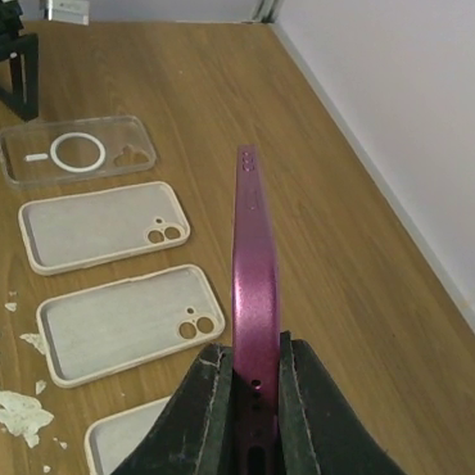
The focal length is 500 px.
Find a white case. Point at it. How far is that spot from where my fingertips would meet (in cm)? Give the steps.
Where the fingertips would meet: pixel (256, 369), depth ≈ 9.6 cm
White case: pixel (85, 230), depth ≈ 47.3 cm
Ahead = object depth - fingertip depth = 47.3 - 9.6 = 37.7 cm
Right of the fingertips ≈ -15.9 cm
Down from the fingertips ≈ -0.2 cm
Distance = √(ahead² + right² + down²) = √(37.7² + (-15.9)² + (-0.2)²) = 40.9 cm
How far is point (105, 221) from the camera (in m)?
0.49
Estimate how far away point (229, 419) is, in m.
0.07
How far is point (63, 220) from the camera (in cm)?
47.3
